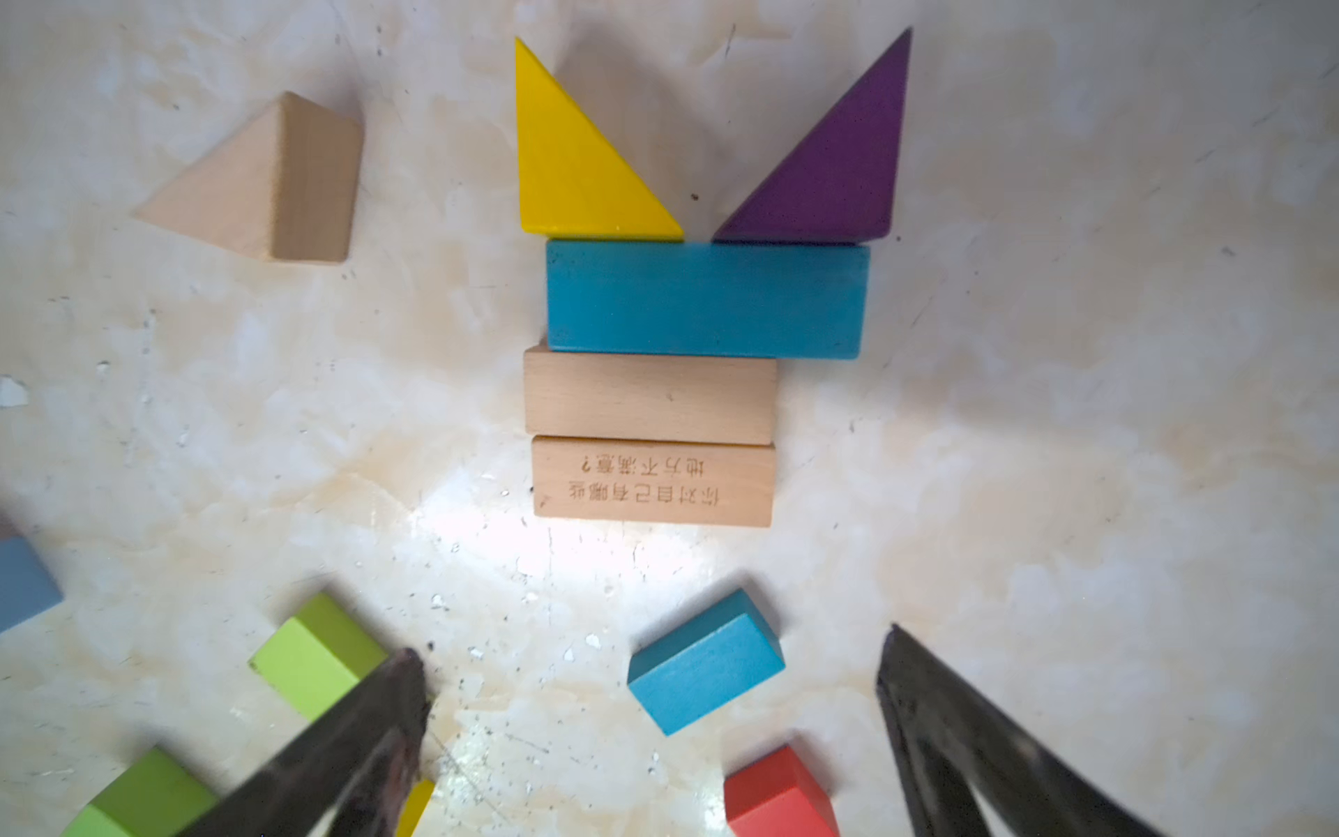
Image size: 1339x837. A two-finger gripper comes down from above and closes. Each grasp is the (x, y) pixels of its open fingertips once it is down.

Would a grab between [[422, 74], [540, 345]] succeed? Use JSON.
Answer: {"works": false, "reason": "misses"}

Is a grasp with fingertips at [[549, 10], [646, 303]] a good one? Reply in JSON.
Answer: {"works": true}

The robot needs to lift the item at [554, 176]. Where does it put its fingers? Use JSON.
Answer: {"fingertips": [[523, 270], [645, 123]]}

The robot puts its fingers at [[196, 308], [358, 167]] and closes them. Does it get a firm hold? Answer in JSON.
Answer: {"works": false, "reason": "finger_hits_object"}

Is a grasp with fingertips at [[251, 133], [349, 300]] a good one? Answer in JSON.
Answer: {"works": true}

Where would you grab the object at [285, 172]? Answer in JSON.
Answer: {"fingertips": [[211, 299], [394, 84]]}

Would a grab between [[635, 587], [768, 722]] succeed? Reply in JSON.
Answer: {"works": true}

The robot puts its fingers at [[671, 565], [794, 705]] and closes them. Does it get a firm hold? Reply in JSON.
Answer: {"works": true}

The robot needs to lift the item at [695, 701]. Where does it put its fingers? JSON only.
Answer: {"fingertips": [[666, 601], [742, 706]]}

